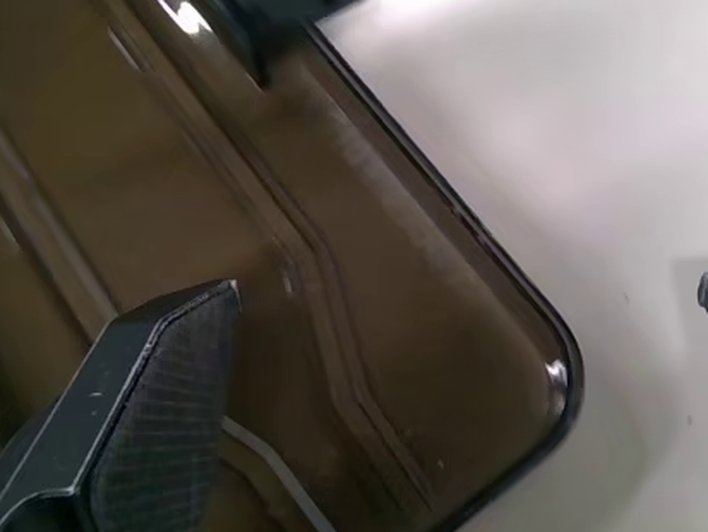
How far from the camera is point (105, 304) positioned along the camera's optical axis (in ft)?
0.345

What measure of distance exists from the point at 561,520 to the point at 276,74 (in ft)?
0.280

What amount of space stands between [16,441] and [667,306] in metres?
0.091

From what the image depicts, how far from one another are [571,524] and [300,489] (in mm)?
38

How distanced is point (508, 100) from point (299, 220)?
4.4cm

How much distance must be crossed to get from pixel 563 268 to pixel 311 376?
0.043 meters

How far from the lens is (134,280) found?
10.7 cm

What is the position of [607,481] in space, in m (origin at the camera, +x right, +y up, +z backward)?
(0.036, -0.031, -0.095)

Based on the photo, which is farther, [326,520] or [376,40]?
[376,40]

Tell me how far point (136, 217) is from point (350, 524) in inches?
2.29

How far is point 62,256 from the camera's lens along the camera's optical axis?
0.355 ft

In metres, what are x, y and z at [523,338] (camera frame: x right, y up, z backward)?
(0.026, -0.011, -0.101)

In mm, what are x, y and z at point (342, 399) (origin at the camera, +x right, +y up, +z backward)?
(-2, -19, -99)

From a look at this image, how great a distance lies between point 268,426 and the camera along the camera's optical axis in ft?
0.321

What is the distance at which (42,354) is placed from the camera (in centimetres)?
10.3

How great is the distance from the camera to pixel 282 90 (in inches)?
4.66

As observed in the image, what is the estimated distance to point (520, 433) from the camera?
0.096 meters

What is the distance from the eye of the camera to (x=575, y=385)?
0.099m

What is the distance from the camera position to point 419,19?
0.419 feet
